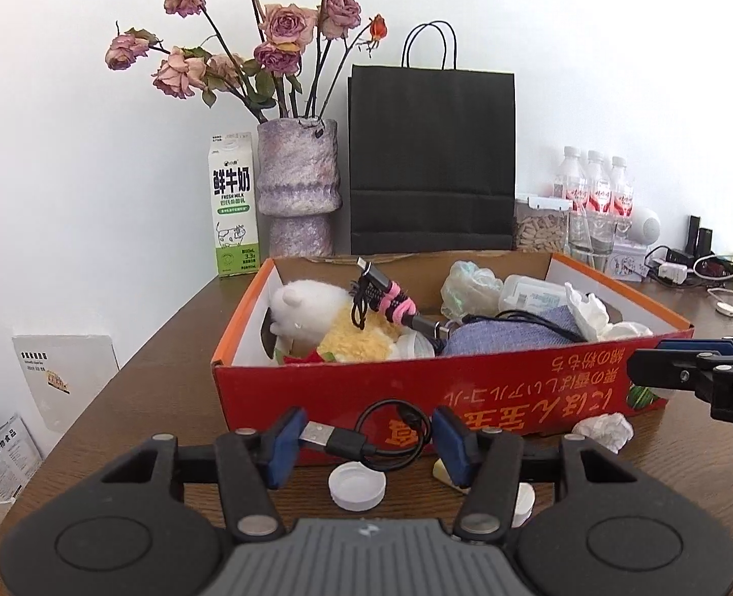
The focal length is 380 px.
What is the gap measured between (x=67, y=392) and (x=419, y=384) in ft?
3.52

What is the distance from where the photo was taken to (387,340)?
0.25m

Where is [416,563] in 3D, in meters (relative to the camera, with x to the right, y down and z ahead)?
(0.008, 0.040, 0.047)

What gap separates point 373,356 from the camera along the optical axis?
0.782 ft

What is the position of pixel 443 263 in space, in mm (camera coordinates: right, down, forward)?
(83, -38, 409)

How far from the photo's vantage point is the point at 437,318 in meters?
0.41

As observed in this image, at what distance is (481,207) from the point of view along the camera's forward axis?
56.1 cm

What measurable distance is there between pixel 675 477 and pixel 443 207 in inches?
18.93

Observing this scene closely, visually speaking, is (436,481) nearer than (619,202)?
Yes

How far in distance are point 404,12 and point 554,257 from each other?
516 millimetres

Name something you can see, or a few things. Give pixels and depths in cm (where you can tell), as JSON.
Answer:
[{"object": "milk carton", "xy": [232, 204], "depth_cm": 57.0}, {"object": "yellow scrap", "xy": [442, 471]}, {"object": "crumpled tissue", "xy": [605, 430], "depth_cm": 19.1}, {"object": "black paper bag", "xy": [432, 158], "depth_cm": 54.5}, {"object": "short black USB cable", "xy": [368, 438]}, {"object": "white cap", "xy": [358, 485], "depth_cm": 18.3}]

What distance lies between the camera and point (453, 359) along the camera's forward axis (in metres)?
0.18

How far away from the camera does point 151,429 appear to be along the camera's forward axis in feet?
0.77

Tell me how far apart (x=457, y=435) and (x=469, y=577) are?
0.215ft

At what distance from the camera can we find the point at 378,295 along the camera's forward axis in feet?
0.87

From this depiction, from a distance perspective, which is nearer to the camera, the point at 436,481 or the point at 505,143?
the point at 436,481

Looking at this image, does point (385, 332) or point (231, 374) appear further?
point (385, 332)

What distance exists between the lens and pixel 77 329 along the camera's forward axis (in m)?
0.74
